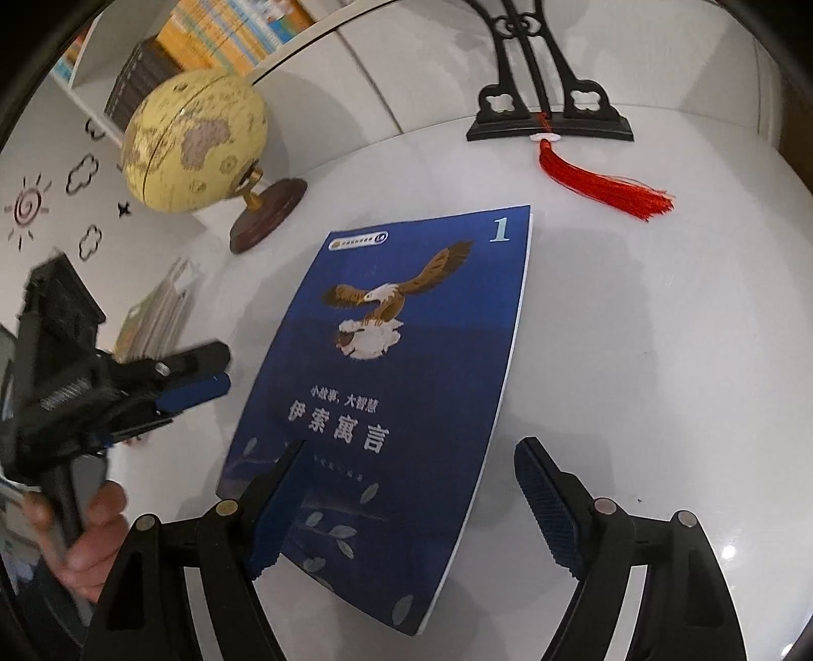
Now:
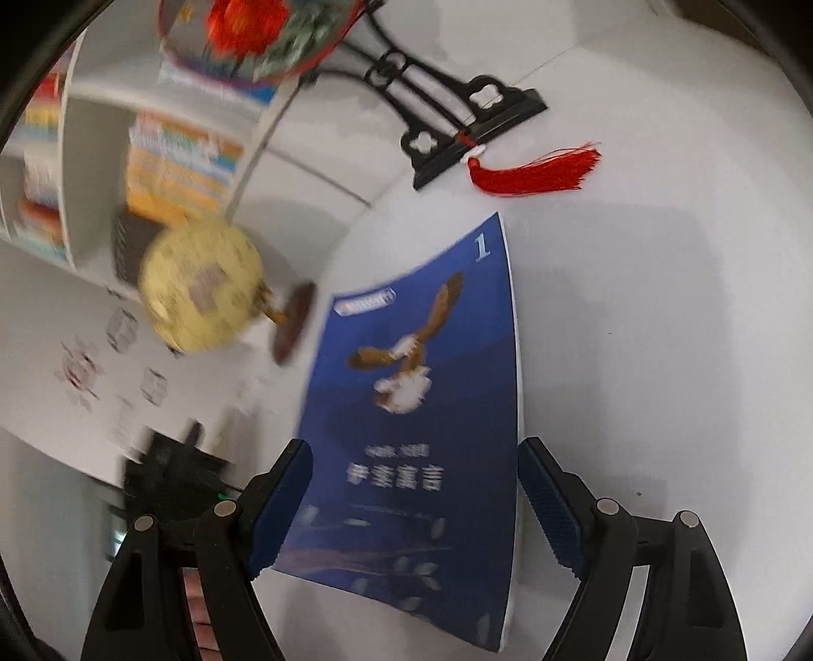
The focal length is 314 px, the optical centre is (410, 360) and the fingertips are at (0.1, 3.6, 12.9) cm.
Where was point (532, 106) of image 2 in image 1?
[620, 131]
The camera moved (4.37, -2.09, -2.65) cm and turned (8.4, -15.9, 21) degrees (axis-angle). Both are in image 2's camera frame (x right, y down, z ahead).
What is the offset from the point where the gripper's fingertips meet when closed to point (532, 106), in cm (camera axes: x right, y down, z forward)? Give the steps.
Same point in image 1: (620, 131)
Lens distortion: too large to triangulate
Depth by eye ≈ 17.5 cm
Right of the camera ≈ 9.7 cm
Down from the camera ≈ -20.4 cm
From the fingertips = (right, down, depth) − fingertips = (9.7, -20.4, 17.5) − (0.1, 3.6, 12.9) = (9.6, -24.0, 4.6) cm
Would closing now pinch that exact spot? no
